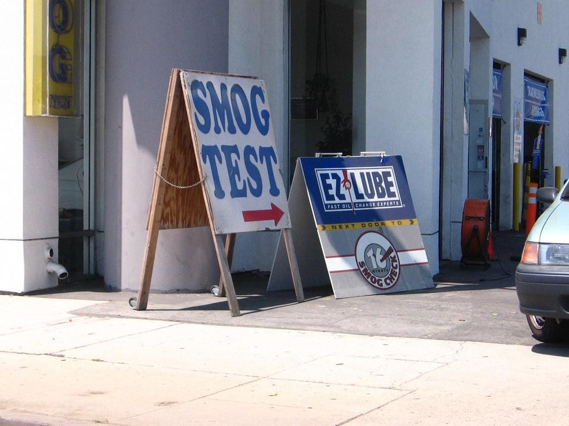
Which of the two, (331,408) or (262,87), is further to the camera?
(262,87)

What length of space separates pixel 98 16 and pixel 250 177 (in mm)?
3334

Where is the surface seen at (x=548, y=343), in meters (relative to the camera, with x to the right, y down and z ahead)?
(2.16, 1.07, 7.06)

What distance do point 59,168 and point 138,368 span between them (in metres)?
4.88

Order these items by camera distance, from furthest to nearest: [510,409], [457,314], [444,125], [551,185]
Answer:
[551,185]
[444,125]
[457,314]
[510,409]

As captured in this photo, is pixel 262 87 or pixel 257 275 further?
pixel 257 275

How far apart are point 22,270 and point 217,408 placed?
16.8ft

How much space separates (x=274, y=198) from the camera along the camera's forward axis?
9.12 meters

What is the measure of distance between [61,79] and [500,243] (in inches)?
360

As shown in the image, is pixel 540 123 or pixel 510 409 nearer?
pixel 510 409

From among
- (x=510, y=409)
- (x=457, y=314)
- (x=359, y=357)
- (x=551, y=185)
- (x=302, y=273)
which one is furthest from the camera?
(x=551, y=185)

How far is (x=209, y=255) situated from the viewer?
33.0ft

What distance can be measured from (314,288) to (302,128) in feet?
11.7

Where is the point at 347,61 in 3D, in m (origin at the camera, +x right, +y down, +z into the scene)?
(1.03, -2.50, 14.15)

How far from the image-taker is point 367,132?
11.2 meters

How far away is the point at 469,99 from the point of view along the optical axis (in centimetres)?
1507

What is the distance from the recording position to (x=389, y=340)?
7.30 m

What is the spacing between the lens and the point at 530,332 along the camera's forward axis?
758 centimetres

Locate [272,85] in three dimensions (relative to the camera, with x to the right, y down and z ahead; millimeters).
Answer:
(-160, -1708, 11531)

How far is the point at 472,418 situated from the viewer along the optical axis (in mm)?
5031

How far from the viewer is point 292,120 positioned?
41.9 ft

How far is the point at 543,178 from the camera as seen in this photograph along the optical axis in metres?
21.0

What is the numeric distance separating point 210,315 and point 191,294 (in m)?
1.42
